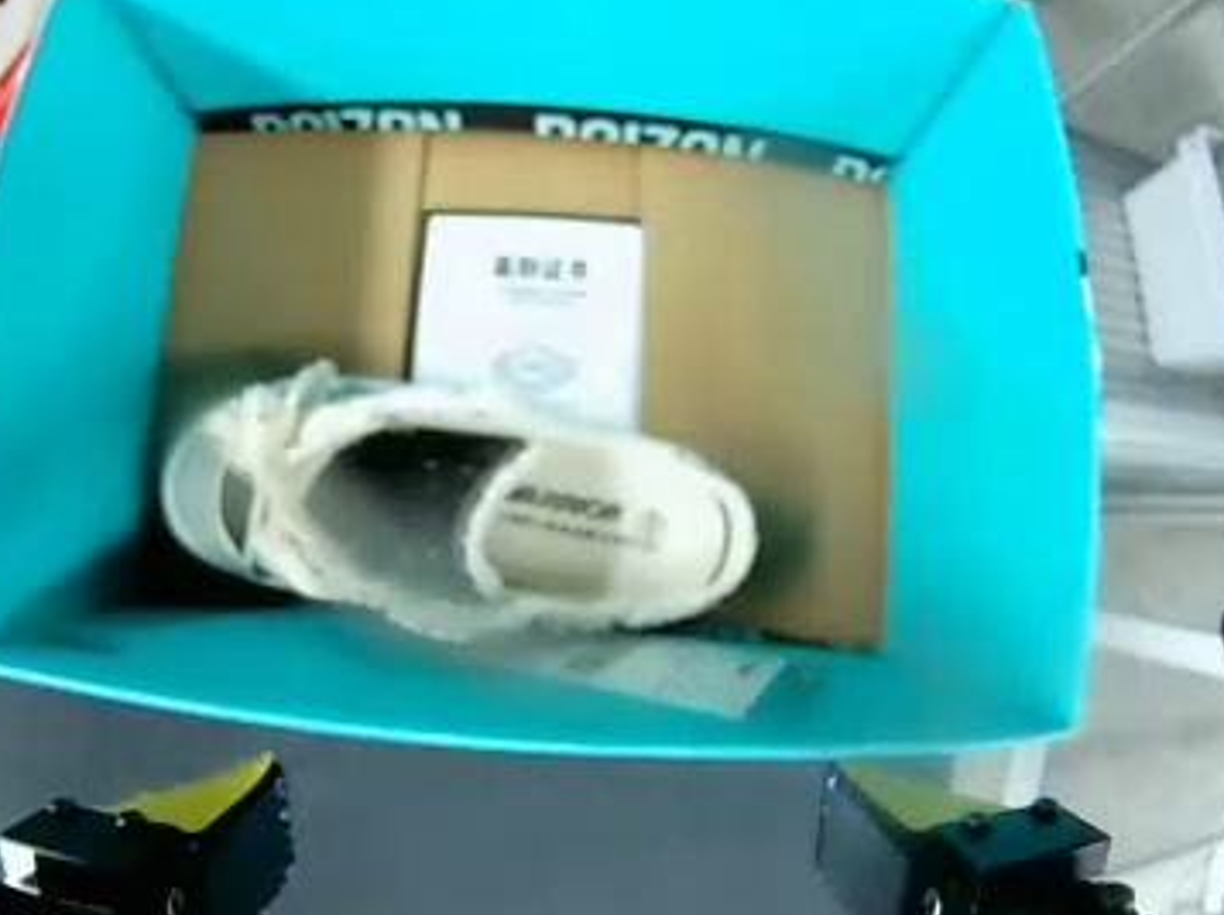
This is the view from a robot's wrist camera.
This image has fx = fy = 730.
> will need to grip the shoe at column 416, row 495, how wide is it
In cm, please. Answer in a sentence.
The span of the shoe at column 416, row 495 from edge to edge is 8.6 cm.
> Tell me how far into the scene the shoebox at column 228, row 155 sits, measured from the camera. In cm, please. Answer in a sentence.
The distance between the lens and the shoebox at column 228, row 155 is 33.5 cm.
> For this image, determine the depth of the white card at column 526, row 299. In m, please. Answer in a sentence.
From the viewpoint of this photo, the white card at column 526, row 299 is 0.345 m away.
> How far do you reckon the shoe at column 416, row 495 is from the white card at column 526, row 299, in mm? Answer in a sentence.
The actual distance between the shoe at column 416, row 495 and the white card at column 526, row 299 is close to 117 mm.
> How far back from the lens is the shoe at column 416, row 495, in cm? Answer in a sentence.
Looking through the camera, the shoe at column 416, row 495 is about 29.6 cm away.
